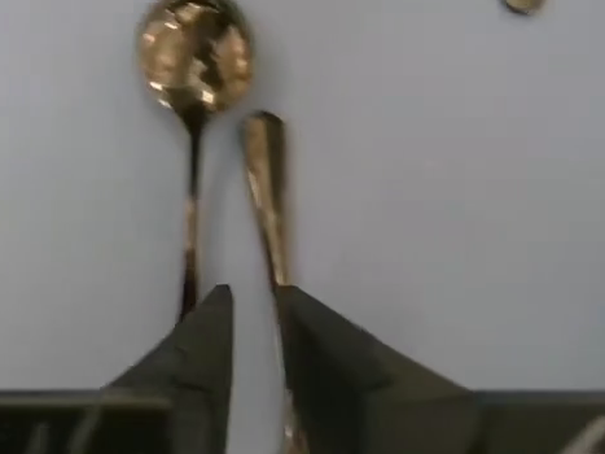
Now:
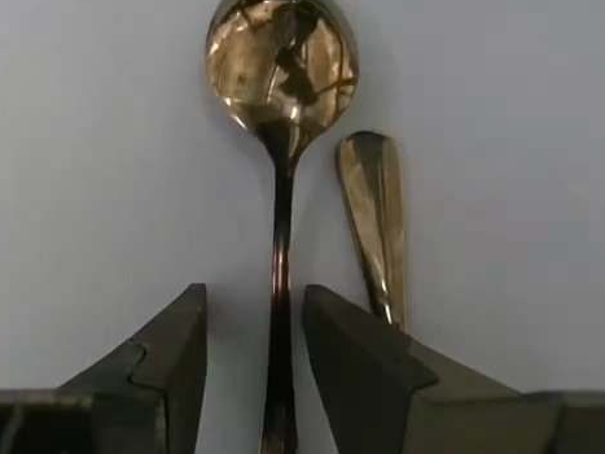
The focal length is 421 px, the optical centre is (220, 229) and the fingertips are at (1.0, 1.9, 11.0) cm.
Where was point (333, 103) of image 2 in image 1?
[238, 89]
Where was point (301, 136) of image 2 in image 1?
[209, 119]
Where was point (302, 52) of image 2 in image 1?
[215, 49]
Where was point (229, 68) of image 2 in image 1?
[157, 58]
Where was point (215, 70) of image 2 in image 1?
[146, 60]
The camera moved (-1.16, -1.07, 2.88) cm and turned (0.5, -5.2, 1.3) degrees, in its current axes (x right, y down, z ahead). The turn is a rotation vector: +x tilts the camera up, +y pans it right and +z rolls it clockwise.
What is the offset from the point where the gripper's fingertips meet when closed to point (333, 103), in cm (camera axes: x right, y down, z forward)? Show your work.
Match in image 1: (238, 89)
Lens distortion: small
Corrected for the turn = (238, 89) rotated by (-0.5, 5.2, -1.3) degrees = (273, 91)
Parallax in x = 273 - 333 = -60 px
Pixels from centre = 273 - 220 = 53 px
Depth = (focal length · move right - pixels from centre · move ahead) / parallax = (421 · (-1.16) - 53 · 2.88) / (-60) = (-488.36 - 152.64) / (-60) = -641 / (-60) = 10.7 cm
Right of the camera = (x - centre x) · depth / focal length = (333 - 220) · 10.7 / 421 = 2.9 cm
Down from the camera = (y - centre y) · depth / focal length = (103 - 229) · 10.7 / 421 = -3.2 cm
From the fingertips = (right, down, depth) - fingertips = (2.9, -3.2, 10.7) - (1.0, 1.9, 11.0) = (1.9, -5.1, -0.3) cm
Between the fingers? no
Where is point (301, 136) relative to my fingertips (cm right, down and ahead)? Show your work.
Match in image 1: (209, 119)
Lens distortion: small
Corrected for the turn = (209, 119) rotated by (-0.5, 5.2, -1.3) degrees = (245, 123)
Parallax in x = 245 - 301 = -56 px
Pixels from centre = 245 - 220 = 25 px
Depth = (focal length · move right - pixels from centre · move ahead) / parallax = (421 · (-1.16) - 25 · 2.88) / (-56) = (-488.36 - 72) / (-56) = -560.36 / (-56) = 10.0 cm
Right of the camera = (x - centre x) · depth / focal length = (301 - 220) · 10.0 / 421 = 1.9 cm
Down from the camera = (y - centre y) · depth / focal length = (136 - 229) · 10.0 / 421 = -2.2 cm
From the fingertips = (right, down, depth) - fingertips = (1.9, -2.2, 10.0) - (1.0, 1.9, 11.0) = (0.9, -4.1, -1.0) cm
Between the fingers? no
